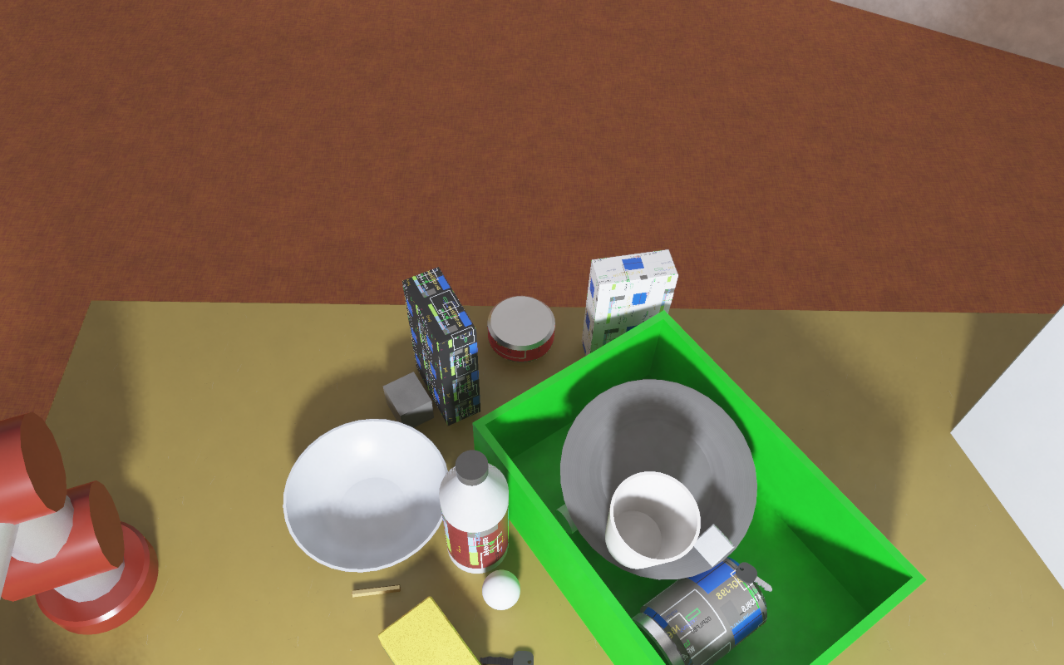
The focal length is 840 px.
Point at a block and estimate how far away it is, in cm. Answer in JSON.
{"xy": [408, 401], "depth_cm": 97.9}
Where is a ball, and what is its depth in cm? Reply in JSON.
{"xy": [500, 589], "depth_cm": 85.6}
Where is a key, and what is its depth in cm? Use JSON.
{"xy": [751, 575], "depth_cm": 82.1}
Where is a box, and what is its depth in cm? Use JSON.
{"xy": [443, 345], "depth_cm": 87.1}
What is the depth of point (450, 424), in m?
1.005
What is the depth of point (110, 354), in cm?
105.4
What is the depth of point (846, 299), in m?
2.135
